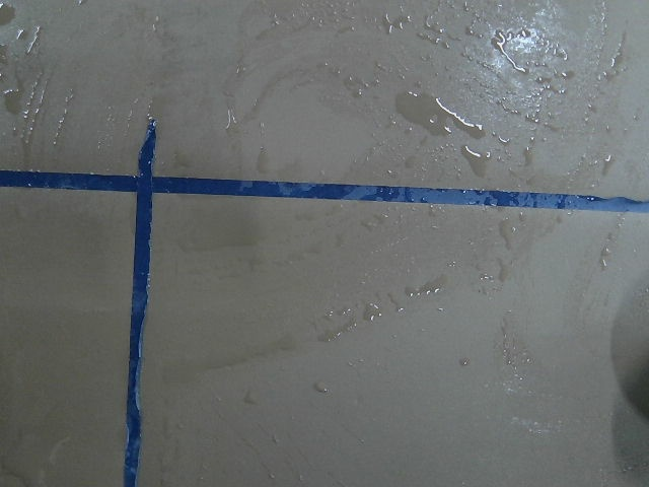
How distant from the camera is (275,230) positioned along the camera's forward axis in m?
0.30

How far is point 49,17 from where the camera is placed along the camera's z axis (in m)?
0.30

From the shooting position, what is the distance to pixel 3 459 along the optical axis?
11.42 inches

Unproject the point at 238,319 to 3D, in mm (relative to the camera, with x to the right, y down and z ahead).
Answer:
(-55, 47, 301)

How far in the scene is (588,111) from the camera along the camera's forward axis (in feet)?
1.05

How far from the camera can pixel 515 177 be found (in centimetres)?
31.5

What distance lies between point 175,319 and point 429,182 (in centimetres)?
18.6

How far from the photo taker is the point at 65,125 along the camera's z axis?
0.30m

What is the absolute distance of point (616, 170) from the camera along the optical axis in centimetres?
32.0

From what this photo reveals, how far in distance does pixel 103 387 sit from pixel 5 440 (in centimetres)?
6.8

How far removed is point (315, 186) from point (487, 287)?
0.431 feet

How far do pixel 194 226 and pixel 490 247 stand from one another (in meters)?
0.19

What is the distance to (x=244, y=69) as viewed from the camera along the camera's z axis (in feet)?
1.00

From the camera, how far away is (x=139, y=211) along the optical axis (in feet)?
0.98

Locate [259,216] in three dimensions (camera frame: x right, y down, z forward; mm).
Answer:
(-42, -19, 304)

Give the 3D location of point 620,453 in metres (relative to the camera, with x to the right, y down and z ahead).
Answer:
(0.198, 0.139, 0.314)

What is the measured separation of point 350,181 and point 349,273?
0.06 meters

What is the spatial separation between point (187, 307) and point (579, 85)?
0.30 metres
